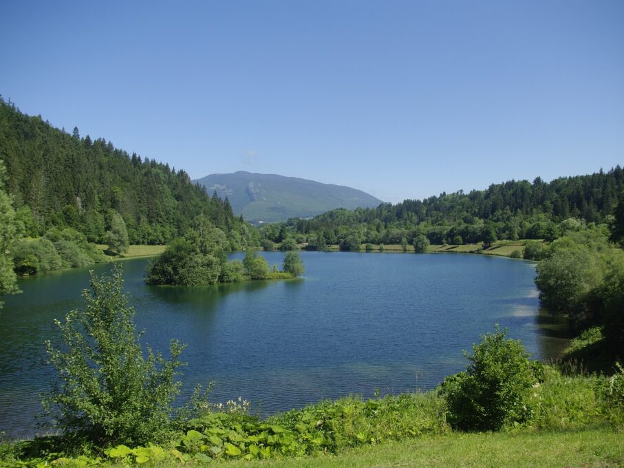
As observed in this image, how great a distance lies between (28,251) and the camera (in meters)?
78.3

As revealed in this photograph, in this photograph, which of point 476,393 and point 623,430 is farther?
point 476,393

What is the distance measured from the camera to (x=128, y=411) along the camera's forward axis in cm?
1123

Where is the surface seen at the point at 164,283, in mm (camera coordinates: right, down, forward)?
(-25125, 8410, 73971)

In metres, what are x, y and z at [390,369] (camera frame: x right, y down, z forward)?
(5.30, 9.20, 29.26)

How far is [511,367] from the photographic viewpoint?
43.0 ft

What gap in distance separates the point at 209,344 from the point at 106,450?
26.1 meters

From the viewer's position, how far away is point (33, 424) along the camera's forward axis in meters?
20.8

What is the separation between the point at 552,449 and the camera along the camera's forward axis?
9.76m

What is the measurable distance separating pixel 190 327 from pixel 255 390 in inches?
755

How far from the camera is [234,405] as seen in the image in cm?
1825

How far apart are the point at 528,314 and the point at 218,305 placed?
36.5 metres

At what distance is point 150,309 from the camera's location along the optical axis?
170 ft

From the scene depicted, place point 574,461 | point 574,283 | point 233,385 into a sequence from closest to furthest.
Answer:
point 574,461
point 233,385
point 574,283

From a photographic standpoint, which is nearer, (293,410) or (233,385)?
(293,410)

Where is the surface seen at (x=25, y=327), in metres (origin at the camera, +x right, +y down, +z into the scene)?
(-26.15, 8.59, 39.66)

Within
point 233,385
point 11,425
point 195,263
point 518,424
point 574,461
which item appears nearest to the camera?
point 574,461

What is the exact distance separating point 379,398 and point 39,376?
70.8 feet

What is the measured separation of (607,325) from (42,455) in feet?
97.1

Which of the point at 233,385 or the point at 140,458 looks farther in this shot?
the point at 233,385

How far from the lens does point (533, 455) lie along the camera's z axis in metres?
9.42

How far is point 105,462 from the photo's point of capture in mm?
10808

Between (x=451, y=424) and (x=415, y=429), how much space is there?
1263 millimetres
